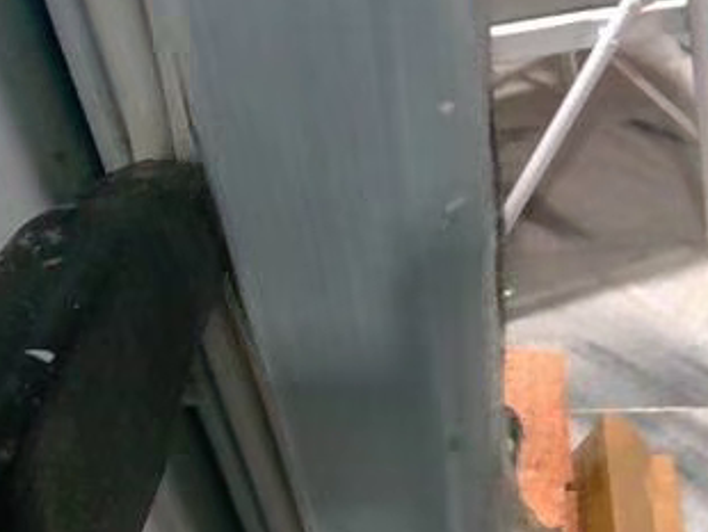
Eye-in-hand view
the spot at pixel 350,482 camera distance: 12.6 cm
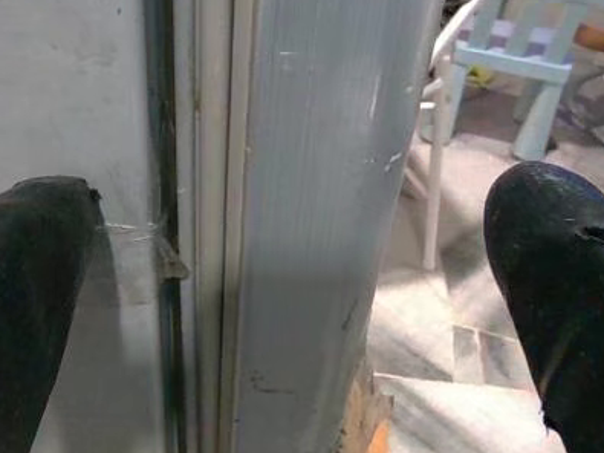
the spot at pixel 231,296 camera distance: 12.4 cm
